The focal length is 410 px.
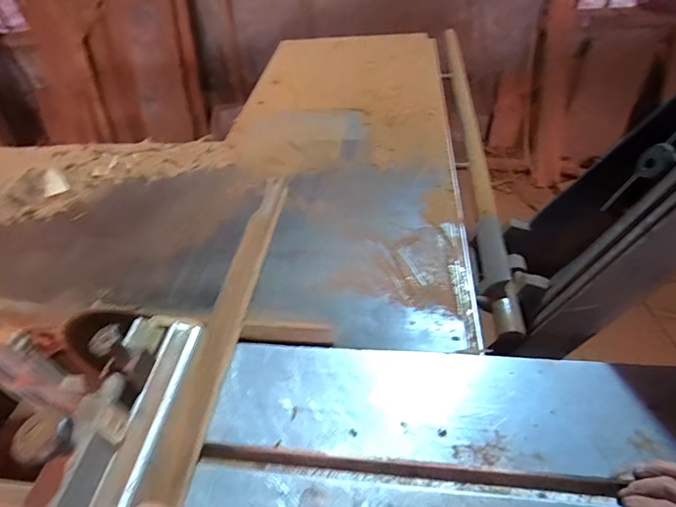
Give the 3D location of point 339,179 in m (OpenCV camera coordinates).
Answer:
(0.002, -0.149, 0.825)

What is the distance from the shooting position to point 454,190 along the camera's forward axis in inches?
30.87

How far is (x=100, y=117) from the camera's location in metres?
2.13

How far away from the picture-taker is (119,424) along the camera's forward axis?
0.42 metres

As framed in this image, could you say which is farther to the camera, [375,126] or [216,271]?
[375,126]

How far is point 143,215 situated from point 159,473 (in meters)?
0.51

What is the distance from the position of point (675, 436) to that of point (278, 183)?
0.69 meters

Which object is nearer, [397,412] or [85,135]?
[397,412]

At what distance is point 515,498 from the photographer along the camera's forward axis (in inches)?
16.92

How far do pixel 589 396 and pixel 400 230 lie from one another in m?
0.37

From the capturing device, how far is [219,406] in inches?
20.19

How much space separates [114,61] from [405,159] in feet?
5.88

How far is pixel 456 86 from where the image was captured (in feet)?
3.53

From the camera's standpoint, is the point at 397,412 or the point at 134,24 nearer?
the point at 397,412

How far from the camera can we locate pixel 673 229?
0.45m

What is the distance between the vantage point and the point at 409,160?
0.86 metres

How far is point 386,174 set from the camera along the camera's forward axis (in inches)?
33.05

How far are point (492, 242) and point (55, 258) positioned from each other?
0.80 m

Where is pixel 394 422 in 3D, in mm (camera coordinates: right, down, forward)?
(67, 202, 488)

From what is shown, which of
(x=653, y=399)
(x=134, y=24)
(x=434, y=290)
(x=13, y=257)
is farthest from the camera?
(x=134, y=24)

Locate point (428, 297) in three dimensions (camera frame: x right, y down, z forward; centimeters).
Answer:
(13.6, 6.6, 61.0)

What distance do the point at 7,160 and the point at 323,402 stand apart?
103.4 cm

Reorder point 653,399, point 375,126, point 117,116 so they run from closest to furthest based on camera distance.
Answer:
point 653,399 < point 375,126 < point 117,116
